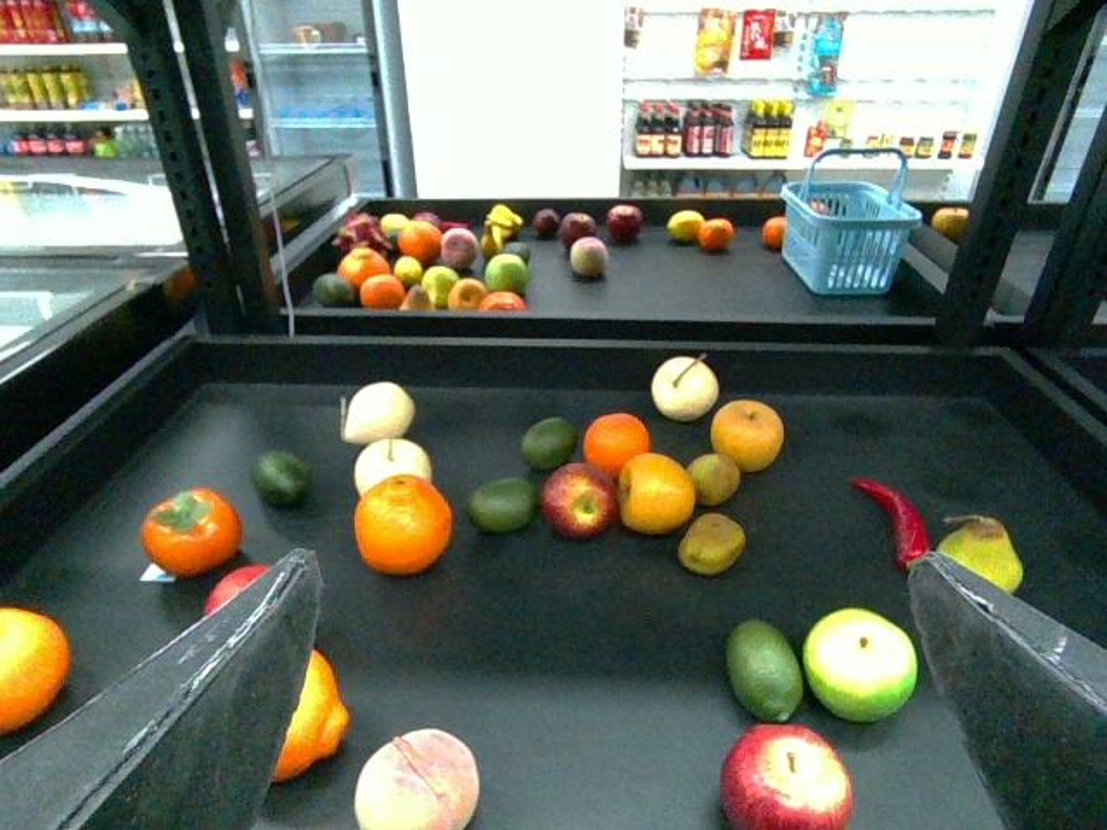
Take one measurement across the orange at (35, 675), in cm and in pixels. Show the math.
Physical size ≈ 8.2 cm
Edge pixels: (35, 612), (35, 718)
Apparent size = 718 - 612 = 106 px
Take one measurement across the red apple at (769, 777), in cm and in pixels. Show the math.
Physical size ≈ 8.3 cm
Edge pixels: (722, 777), (848, 777)
Apparent size = 848 - 722 = 126 px
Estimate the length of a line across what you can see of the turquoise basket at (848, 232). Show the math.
Physical size ≈ 26.1 cm
Edge pixels: (787, 222), (921, 222)
Apparent size = 921 - 787 = 134 px
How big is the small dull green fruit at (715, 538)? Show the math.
Physical size ≈ 6.5 cm
Edge pixels: (694, 571), (728, 519)
Apparent size = √((728 - 694)² + (571 - 519)²) = 62 px
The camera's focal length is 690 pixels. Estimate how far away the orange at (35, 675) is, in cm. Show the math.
Distance from the camera = focal length × physical size / apparent size = 690 × 8.2 / 106 = 53.4 cm
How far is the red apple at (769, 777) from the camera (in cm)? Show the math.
Distance from the camera = focal length × physical size / apparent size = 690 × 8.3 / 126 = 45.5 cm
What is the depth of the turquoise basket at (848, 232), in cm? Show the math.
Distance from the camera = focal length × physical size / apparent size = 690 × 26.1 / 134 = 134.4 cm
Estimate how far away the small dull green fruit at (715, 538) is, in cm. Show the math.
Distance from the camera = focal length × physical size / apparent size = 690 × 6.5 / 62 = 72.3 cm
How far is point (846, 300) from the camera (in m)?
1.394
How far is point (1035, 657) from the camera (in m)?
0.077
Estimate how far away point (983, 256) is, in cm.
99.6
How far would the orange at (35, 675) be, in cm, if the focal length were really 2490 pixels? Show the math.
Distance from the camera = focal length × physical size / apparent size = 2490 × 8.2 / 106 = 192.6 cm
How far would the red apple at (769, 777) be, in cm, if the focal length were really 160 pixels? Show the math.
Distance from the camera = focal length × physical size / apparent size = 160 × 8.3 / 126 = 10.5 cm
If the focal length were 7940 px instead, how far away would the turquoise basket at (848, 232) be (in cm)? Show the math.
Distance from the camera = focal length × physical size / apparent size = 7940 × 26.1 / 134 = 1546.5 cm
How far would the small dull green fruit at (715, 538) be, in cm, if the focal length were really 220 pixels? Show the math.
Distance from the camera = focal length × physical size / apparent size = 220 × 6.5 / 62 = 23.1 cm
